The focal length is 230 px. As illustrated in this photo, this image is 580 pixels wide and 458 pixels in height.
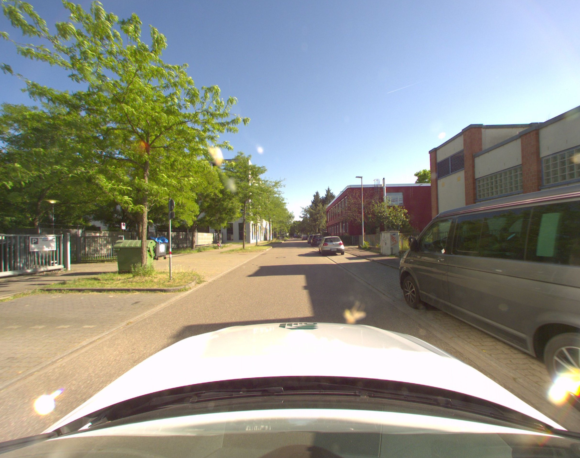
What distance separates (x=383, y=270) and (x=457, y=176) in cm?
654

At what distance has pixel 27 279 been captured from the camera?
8.53 m

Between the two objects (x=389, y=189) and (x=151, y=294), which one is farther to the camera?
(x=389, y=189)

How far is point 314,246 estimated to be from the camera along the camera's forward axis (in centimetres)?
3125

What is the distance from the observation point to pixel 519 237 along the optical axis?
2467mm

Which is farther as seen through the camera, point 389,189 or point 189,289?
point 389,189

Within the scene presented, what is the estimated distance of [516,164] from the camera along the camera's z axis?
852 cm

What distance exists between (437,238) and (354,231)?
31.5 meters

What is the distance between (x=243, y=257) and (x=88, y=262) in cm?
945

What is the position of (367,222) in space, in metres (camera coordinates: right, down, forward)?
(10.56, -0.86, 31.42)

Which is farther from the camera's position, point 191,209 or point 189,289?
point 191,209

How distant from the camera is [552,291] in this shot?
2.06m

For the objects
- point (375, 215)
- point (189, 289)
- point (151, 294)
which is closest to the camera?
point (151, 294)

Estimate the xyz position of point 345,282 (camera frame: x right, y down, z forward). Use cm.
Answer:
(184, 174, 760)

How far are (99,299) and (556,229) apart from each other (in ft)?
28.2

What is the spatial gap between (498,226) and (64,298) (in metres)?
9.45

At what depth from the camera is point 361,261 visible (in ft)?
43.0

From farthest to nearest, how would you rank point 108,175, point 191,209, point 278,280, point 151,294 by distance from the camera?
point 191,209 > point 108,175 > point 278,280 > point 151,294

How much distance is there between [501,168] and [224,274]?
12125 millimetres

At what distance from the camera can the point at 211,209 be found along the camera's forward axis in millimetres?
26046

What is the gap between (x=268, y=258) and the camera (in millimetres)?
16665

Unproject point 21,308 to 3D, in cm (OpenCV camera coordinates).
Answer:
(-612, 178, 540)

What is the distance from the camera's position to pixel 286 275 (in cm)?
912
